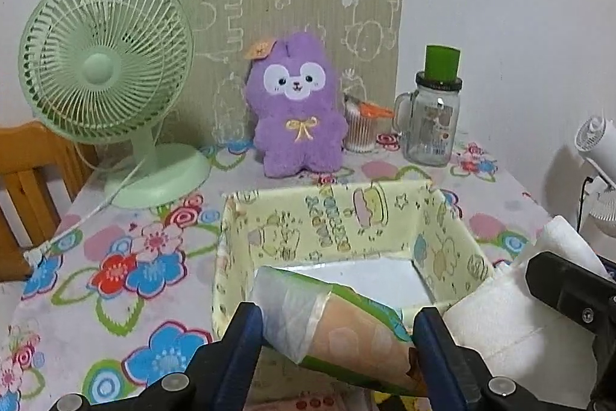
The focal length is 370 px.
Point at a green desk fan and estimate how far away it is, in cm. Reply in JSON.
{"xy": [108, 43], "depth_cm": 30.3}
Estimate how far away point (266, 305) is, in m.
0.113
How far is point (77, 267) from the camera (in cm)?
36.5
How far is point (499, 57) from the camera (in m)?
0.628
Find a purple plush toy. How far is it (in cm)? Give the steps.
Location: (292, 81)
Opposite edges: (255, 112), (335, 98)
Span in the image = √((335 - 255)² + (112 - 98)²) = 81 px
Actual span ≈ 11.9 cm
Distance from the camera = focal length × actual span / span in the image = 370 × 11.9 / 81 = 54.4 cm
